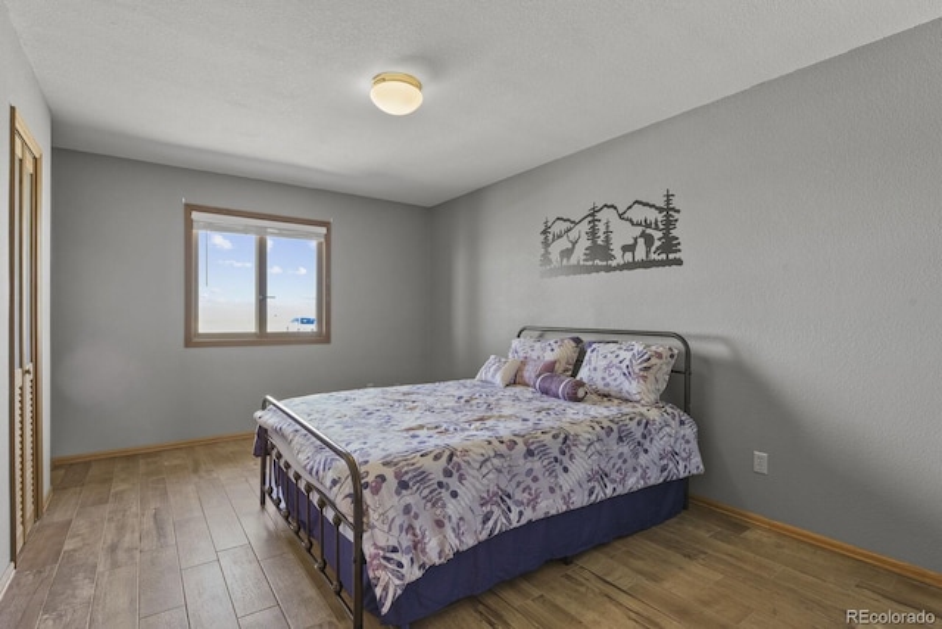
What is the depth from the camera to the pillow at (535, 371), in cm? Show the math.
Edges: (516, 371), (555, 371)
Actual span parallel to the image plane ~ 28.3 cm
Span in the image = 555 - 516 = 39 px
Focal length ~ 470 px
Distance = focal length * actual span / span in the image = 470 * 28.3 / 39 = 341.1 cm
